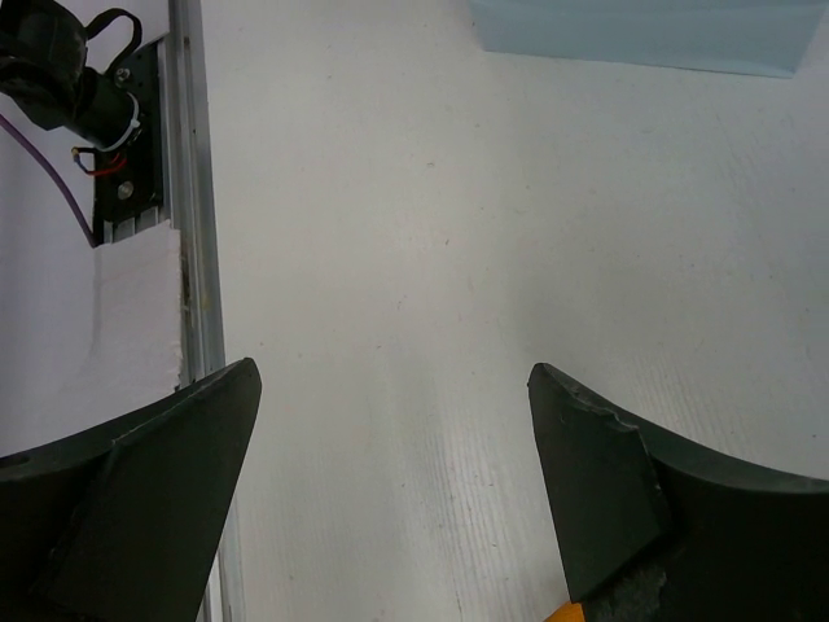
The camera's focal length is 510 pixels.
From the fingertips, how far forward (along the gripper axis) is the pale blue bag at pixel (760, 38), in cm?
Approximately 22.6 cm.

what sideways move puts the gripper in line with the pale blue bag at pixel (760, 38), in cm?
Looks like 20.3 cm right.

